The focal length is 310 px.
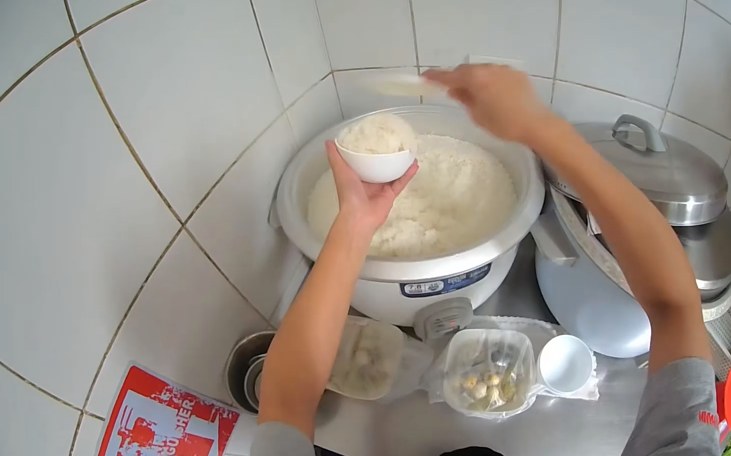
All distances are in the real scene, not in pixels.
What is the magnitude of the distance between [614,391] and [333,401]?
0.570 m

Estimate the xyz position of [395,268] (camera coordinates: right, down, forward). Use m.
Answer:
(0.038, 0.052, 0.390)

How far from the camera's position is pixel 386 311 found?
527mm

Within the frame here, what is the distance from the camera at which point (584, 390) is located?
407 mm

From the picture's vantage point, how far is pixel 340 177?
0.360 m

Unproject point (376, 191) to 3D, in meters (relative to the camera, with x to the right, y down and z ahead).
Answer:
(0.014, -0.048, 0.402)

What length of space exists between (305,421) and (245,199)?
380 millimetres

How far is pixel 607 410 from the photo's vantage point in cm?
35.7

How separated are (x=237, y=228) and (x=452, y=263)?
356 mm

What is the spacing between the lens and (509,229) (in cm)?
37.7

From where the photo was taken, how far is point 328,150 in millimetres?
381

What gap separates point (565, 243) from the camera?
0.396m

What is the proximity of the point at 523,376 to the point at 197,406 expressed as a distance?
56.7 cm

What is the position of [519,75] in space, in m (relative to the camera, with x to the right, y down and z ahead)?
(0.139, -0.143, 0.230)

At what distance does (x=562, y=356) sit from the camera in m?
0.436

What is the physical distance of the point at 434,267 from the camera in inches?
14.79
